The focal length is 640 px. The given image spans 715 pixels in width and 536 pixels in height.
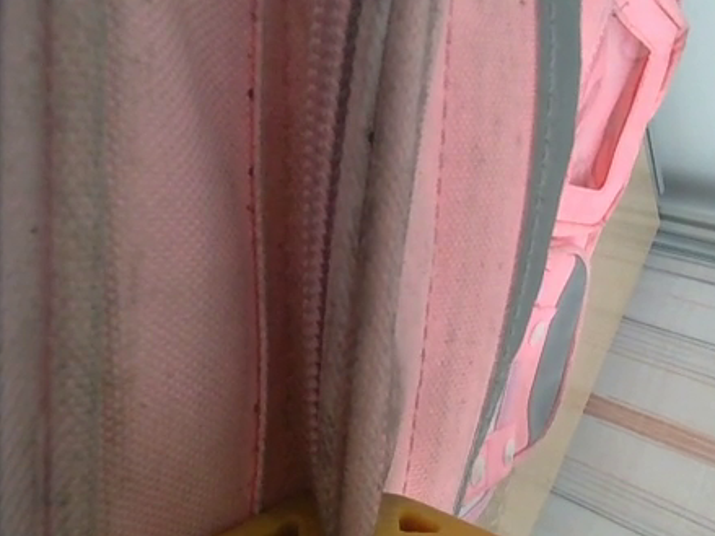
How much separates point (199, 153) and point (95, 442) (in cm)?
2.9

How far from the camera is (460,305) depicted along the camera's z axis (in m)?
0.092

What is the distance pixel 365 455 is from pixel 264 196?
0.029m

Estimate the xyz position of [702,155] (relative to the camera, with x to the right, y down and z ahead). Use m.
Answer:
(0.396, -0.129, 0.739)

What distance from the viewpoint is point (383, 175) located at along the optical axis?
62 millimetres

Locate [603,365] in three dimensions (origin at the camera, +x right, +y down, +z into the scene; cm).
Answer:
(30.6, 12.2, 79.2)

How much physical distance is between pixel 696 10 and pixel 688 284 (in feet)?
1.165

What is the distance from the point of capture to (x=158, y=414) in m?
0.063

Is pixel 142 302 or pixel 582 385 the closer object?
pixel 142 302

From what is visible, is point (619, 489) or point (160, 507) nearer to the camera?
point (160, 507)

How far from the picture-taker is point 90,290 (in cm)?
5.6

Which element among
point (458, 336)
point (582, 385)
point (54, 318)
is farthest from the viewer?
point (582, 385)

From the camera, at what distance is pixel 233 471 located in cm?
7.1

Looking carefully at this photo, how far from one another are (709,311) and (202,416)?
81.9 centimetres

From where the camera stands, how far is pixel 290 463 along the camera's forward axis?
0.246 ft

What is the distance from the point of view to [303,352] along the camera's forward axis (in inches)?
2.72

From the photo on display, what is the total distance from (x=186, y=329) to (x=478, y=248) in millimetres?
45

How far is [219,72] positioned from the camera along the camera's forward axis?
61 mm

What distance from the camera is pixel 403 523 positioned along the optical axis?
3.12 inches

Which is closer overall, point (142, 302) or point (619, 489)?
point (142, 302)

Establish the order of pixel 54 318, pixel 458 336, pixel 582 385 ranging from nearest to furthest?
pixel 54 318 < pixel 458 336 < pixel 582 385

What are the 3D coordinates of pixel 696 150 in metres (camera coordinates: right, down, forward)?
(0.389, -0.134, 0.739)

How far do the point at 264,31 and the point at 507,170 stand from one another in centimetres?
4.2
